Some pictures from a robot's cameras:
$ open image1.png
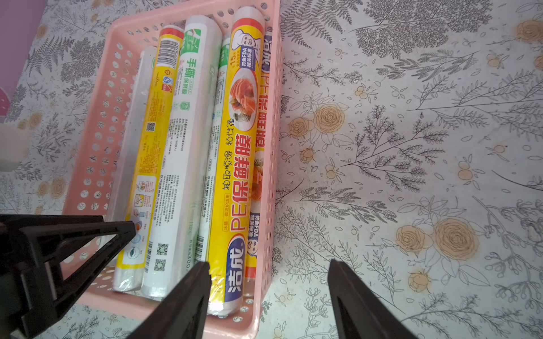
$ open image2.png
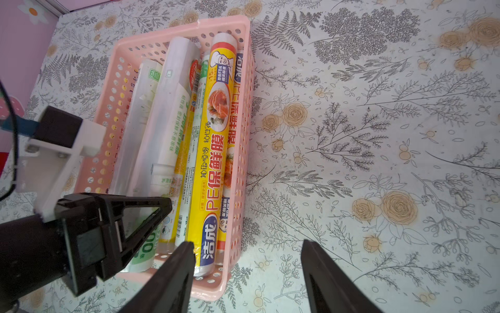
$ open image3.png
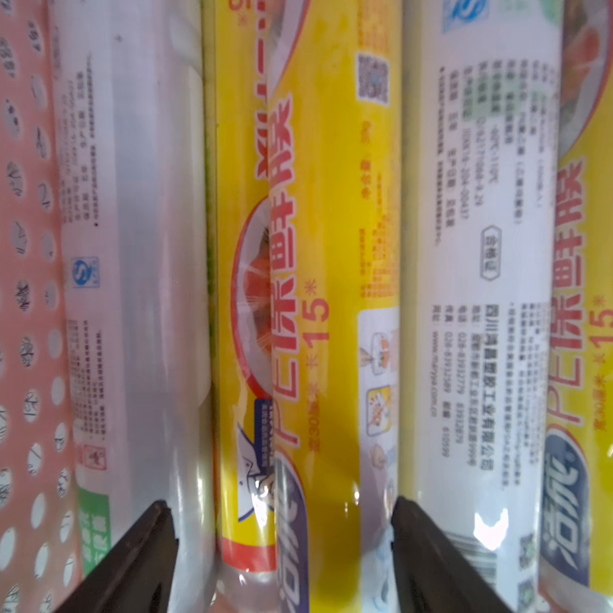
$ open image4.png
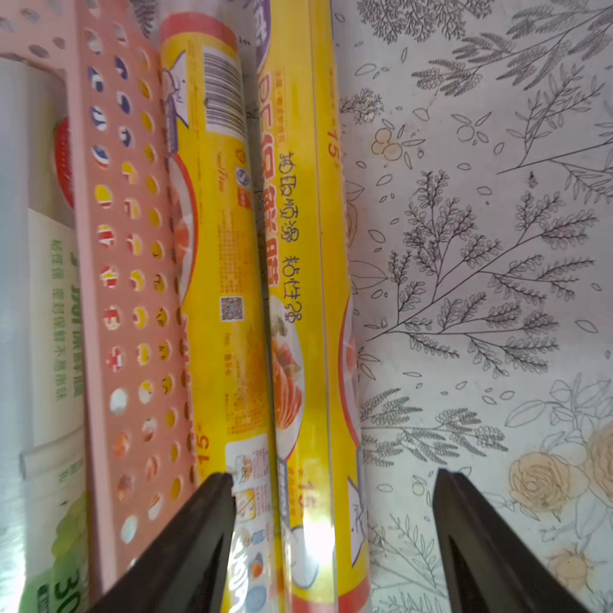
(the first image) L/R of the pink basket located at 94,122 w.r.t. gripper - Left
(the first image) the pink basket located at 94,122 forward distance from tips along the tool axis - 204 mm
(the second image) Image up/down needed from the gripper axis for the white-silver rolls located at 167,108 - Up
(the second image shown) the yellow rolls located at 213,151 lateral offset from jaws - Left by 46 mm
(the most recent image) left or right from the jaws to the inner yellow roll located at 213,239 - Left
